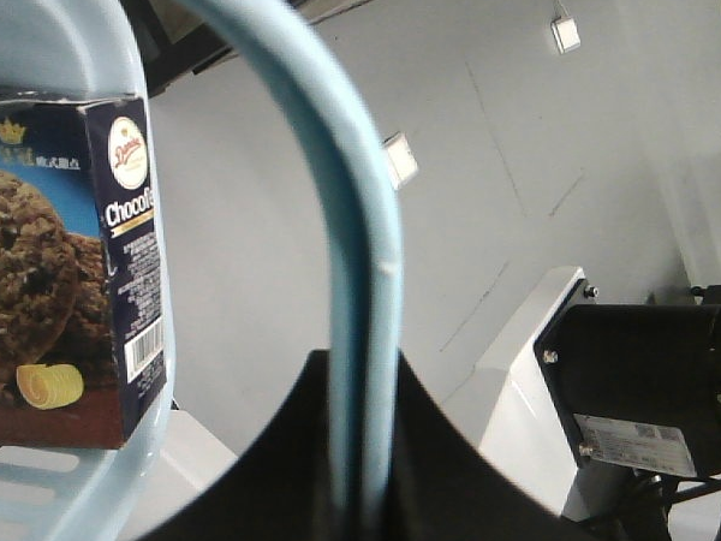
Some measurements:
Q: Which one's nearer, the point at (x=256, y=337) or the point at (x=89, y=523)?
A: the point at (x=89, y=523)
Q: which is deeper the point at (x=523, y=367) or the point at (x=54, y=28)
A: the point at (x=523, y=367)
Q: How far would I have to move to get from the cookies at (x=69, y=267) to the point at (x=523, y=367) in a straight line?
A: 10.0 inches
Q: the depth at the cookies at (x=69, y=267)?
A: 8.4 inches
